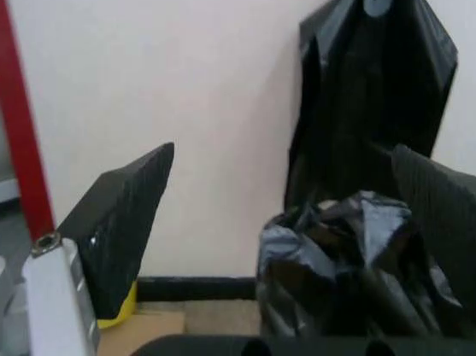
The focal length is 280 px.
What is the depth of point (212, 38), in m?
0.499
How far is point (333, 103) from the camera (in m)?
0.488
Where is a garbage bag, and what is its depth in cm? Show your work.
Pixel: (378, 52)
Endpoints: (302, 73), (450, 87)
Size in the image = √((450 − 302)² + (87 − 73)²) = 149 px
Actual size ≈ 25.5 cm
Depth = focal length × actual size / size in the image = 280 × 25.5 / 149 = 47.9 cm
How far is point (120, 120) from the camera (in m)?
0.540
